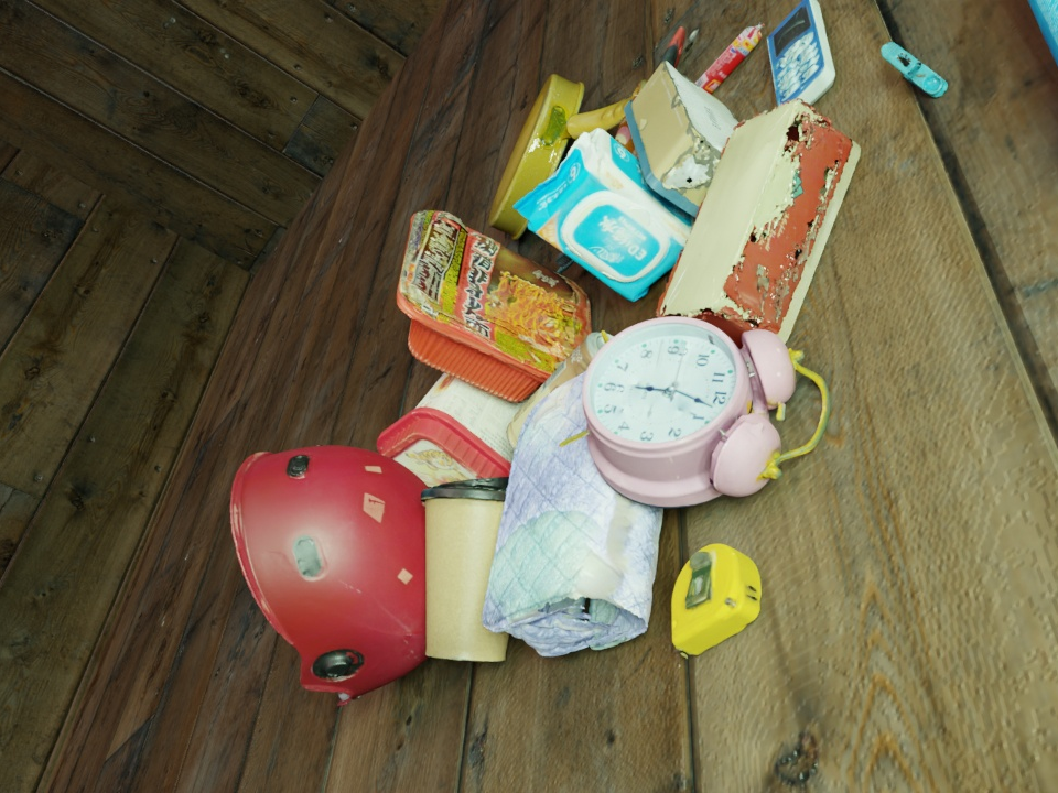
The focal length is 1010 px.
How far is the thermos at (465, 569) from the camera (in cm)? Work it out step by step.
Opposite edges: (464, 481), (466, 661)
Real size parallel to the image plane ≈ 13.9 cm
Size in pixels = √((466 − 464)² + (661 − 481)²) = 180 px
Distance from the camera = focal length × real size / size in pixels = 1010 × 13.9 / 180 = 78.0 cm
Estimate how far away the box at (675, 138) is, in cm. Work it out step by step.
Opposite edges: (626, 106), (714, 172)
Real size parallel to the image plane ≈ 9.0 cm
Size in pixels = √((714 − 626)² + (172 − 106)²) = 110 px
Distance from the camera = focal length × real size / size in pixels = 1010 × 9.0 / 110 = 82.6 cm
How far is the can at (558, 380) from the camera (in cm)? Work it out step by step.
Opposite edges: (605, 330), (508, 438)
Real size parallel to the image plane ≈ 11.7 cm
Size in pixels = √((605 − 508)² + (438 − 330)²) = 145 px
Distance from the camera = focal length × real size / size in pixels = 1010 × 11.7 / 145 = 81.5 cm
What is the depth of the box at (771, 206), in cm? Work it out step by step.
Opposite edges: (807, 104), (720, 328)
Real size parallel to the image plane ≈ 16.6 cm
Size in pixels = √((807 − 720)² + (328 − 104)²) = 240 px
Distance from the camera = focal length × real size / size in pixels = 1010 × 16.6 / 240 = 69.9 cm
